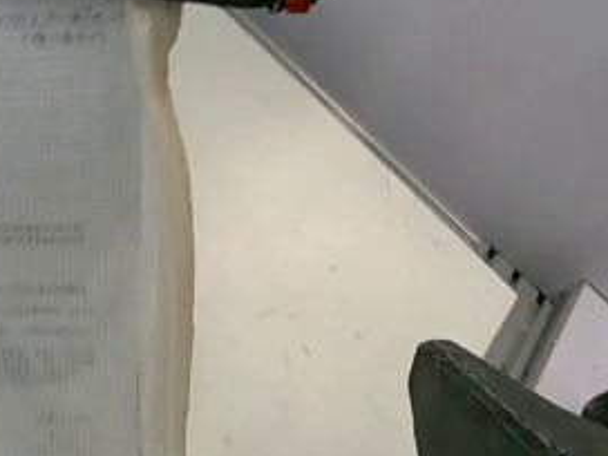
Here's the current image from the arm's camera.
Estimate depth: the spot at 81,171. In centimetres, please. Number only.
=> 28.5
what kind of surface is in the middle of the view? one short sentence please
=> it's a flat, cream-coloured surface with a few small marks on it.
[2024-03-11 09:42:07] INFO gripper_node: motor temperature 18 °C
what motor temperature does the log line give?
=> 18 °c
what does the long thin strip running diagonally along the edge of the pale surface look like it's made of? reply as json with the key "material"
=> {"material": "metal"}
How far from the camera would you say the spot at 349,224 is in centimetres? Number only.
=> 69.2
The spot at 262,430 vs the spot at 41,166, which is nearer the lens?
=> spot at 41,166
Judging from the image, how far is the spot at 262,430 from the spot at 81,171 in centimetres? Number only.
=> 28.4
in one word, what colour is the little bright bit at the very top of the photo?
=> red
